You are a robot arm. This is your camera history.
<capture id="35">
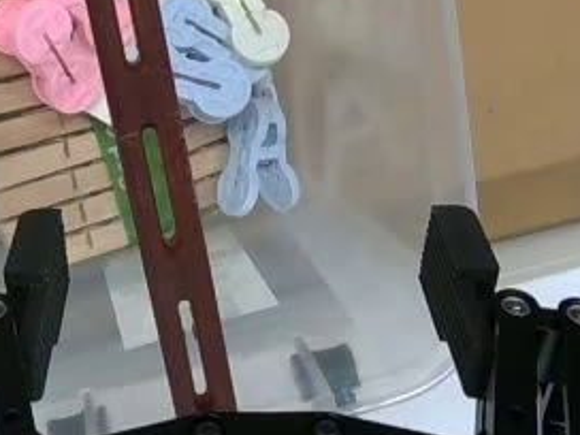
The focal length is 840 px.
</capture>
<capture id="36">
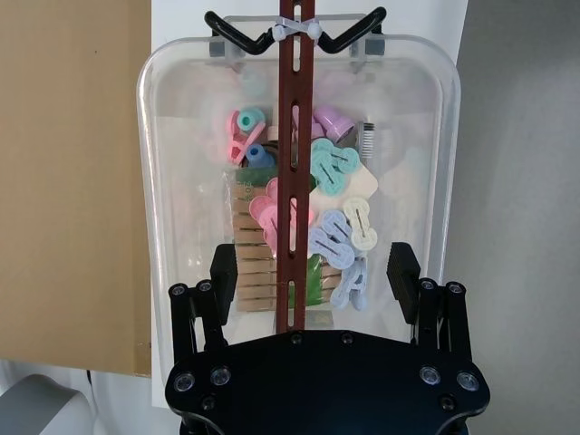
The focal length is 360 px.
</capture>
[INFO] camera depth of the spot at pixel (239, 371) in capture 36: 11 cm
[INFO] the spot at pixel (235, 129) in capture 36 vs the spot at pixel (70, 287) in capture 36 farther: the spot at pixel (70, 287) in capture 36
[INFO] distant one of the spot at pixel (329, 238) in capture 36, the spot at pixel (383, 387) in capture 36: the spot at pixel (329, 238) in capture 36
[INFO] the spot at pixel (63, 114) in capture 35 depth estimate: 34 cm
